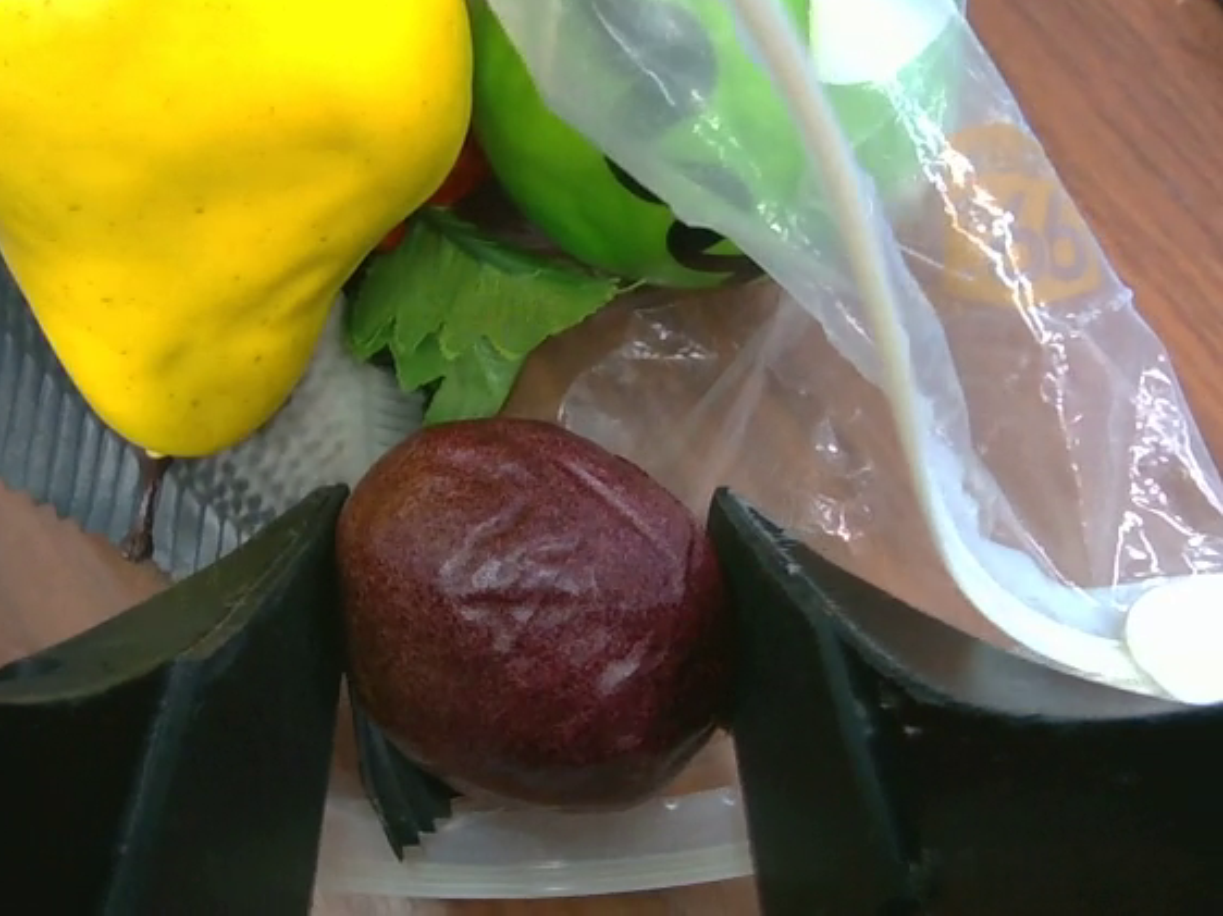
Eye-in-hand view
1. How far into the scene is the yellow pear seen at column 203, row 112, counting from the camera?
4.2 inches
2. How far into the scene is the green leaf seen at column 451, row 307, counting from the camera?
6.4 inches
3. How far into the scene is the dark maroon fruit seen at column 527, row 601, counting from the camera?
4.2 inches
4. Can you estimate how wide the dark maroon fruit seen at column 527, row 601 actually is?
2.1 inches
